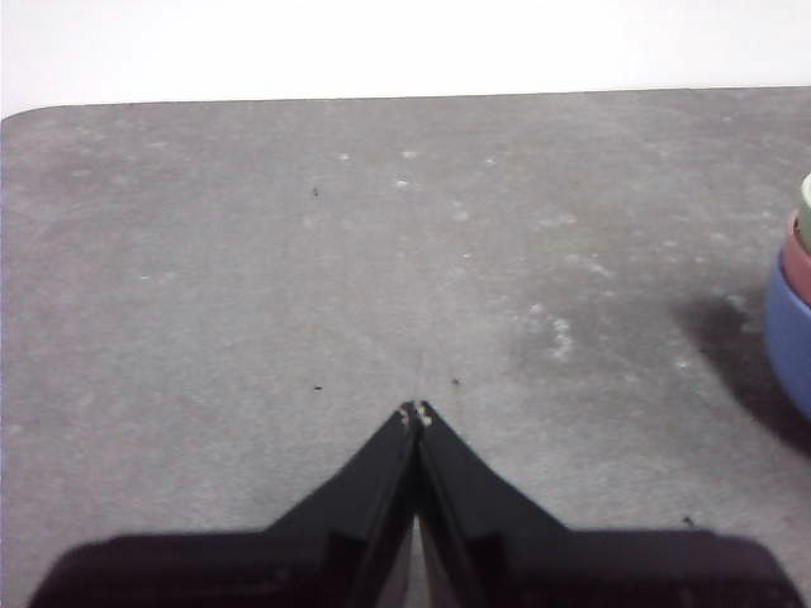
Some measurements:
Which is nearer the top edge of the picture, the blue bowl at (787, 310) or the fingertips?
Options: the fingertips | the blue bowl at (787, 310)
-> the blue bowl at (787, 310)
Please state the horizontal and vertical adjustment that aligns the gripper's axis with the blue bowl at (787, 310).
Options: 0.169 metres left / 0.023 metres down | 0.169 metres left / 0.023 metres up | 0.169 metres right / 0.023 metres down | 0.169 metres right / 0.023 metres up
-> 0.169 metres right / 0.023 metres down
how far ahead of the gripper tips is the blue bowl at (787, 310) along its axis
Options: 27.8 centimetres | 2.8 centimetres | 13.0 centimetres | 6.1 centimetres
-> 13.0 centimetres
